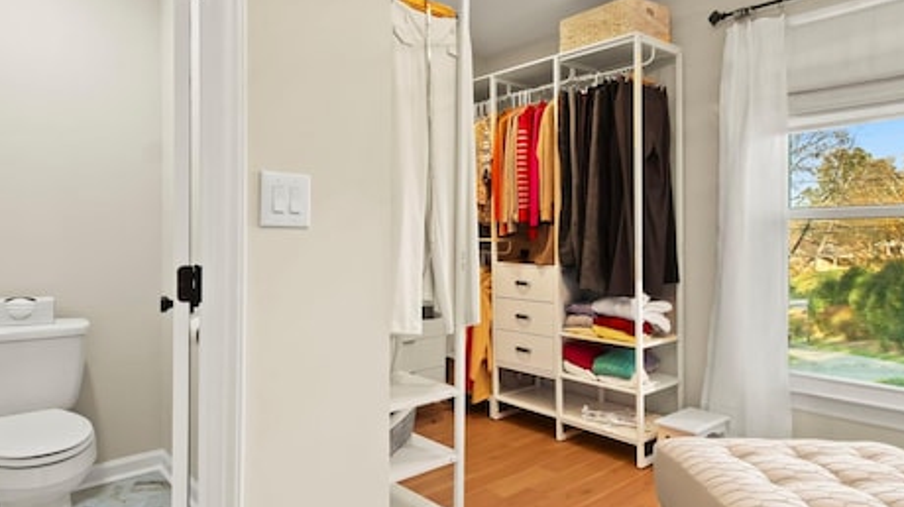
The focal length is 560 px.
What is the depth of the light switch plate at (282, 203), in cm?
132.8
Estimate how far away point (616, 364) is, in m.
2.965
